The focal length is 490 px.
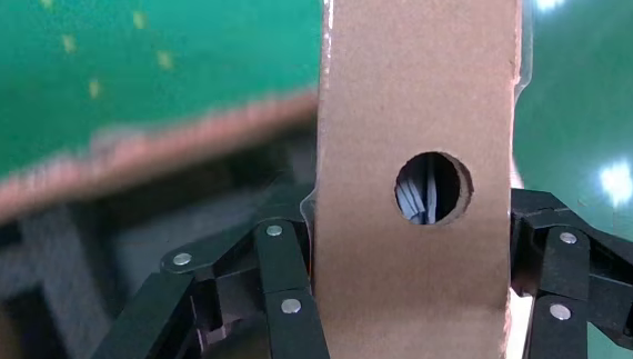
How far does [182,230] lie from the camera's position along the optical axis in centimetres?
59.9

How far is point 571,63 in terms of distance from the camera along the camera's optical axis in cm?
70.7

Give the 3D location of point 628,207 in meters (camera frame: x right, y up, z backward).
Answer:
(0.498, -0.046, -0.720)

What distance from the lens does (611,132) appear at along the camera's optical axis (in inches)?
28.18

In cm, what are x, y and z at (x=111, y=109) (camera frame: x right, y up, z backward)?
(-22.1, 7.7, -55.5)

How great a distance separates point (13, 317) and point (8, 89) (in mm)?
229

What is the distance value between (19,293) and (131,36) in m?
0.28

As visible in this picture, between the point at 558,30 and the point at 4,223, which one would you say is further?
the point at 558,30

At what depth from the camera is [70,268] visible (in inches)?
19.63

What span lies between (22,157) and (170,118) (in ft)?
0.49

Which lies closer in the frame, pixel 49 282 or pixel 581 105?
pixel 49 282

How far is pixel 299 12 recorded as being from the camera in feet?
1.92

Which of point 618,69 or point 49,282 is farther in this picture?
point 618,69

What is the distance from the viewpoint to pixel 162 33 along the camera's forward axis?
1.847ft

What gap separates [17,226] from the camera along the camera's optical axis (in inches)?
19.32

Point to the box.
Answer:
(423, 88)

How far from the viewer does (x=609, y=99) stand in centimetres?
71.5

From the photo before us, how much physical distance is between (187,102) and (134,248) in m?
0.18
